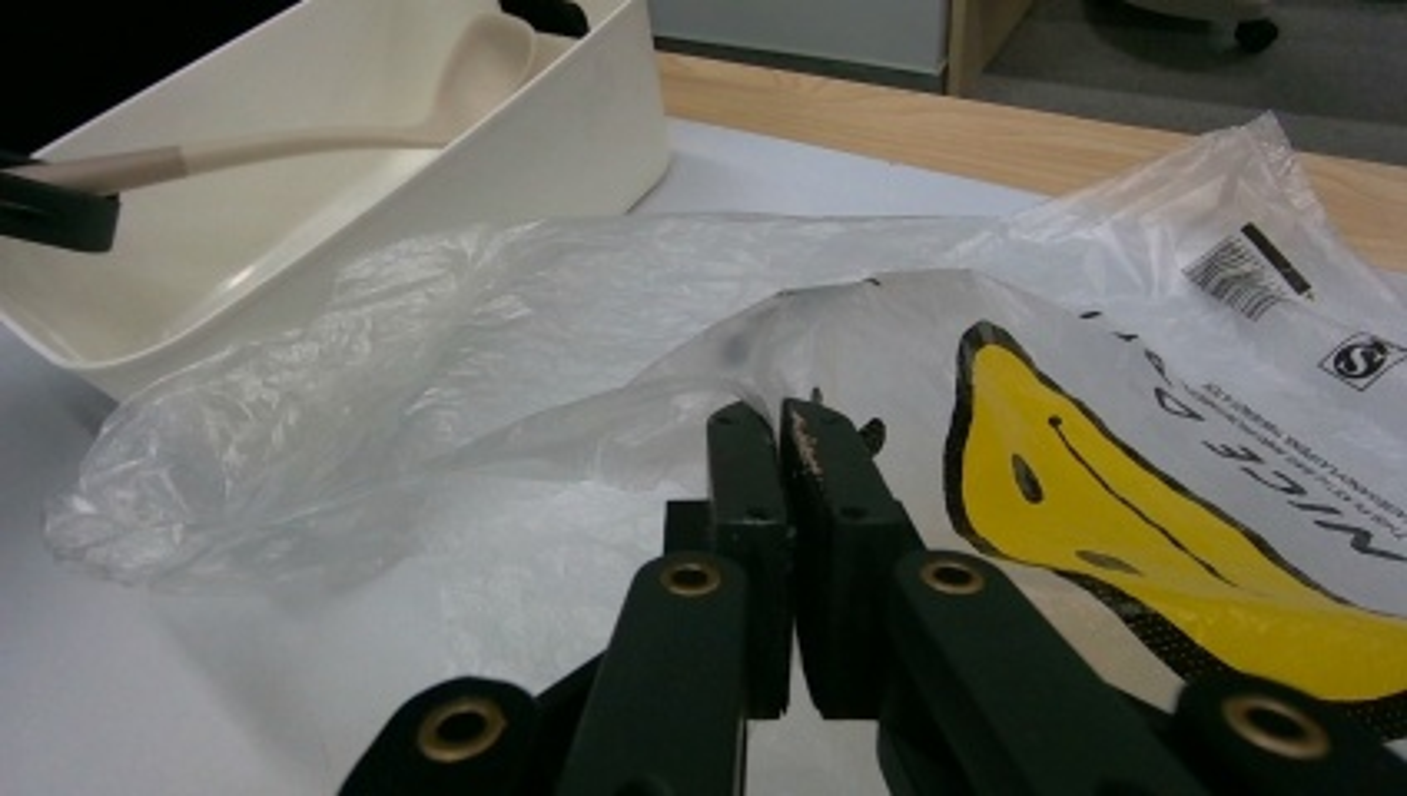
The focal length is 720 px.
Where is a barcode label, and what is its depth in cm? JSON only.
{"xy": [1242, 273], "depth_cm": 25.8}
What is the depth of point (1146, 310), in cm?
26.2
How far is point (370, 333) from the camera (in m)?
0.247
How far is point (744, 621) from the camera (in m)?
0.062
